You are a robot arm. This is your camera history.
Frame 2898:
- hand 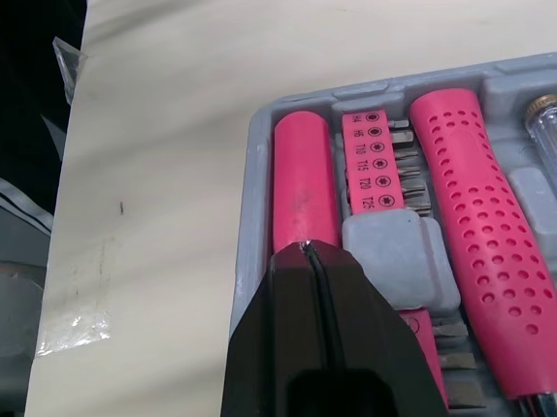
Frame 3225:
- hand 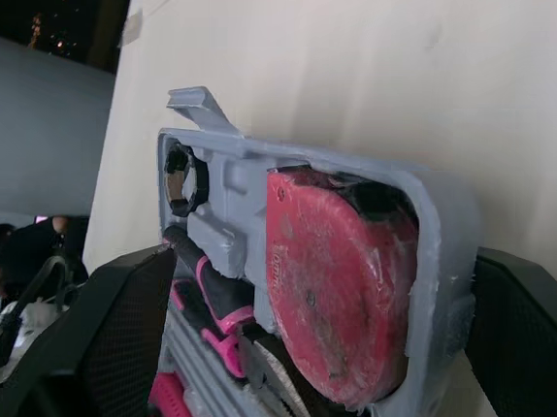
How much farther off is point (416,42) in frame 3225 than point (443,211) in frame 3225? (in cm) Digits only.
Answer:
6.4
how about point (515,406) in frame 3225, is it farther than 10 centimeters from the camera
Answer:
No.
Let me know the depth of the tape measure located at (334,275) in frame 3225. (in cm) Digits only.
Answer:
9.0
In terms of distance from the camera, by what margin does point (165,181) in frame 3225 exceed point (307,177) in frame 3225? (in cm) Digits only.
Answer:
10.0
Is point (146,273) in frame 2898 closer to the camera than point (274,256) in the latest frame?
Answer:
No.
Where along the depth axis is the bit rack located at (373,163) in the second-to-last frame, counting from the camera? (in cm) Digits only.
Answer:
13.1
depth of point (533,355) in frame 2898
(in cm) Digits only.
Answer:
8.7
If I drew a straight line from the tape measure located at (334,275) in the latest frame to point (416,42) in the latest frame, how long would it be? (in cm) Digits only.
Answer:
9.7
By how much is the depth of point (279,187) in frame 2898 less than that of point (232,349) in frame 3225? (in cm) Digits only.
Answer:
3.6
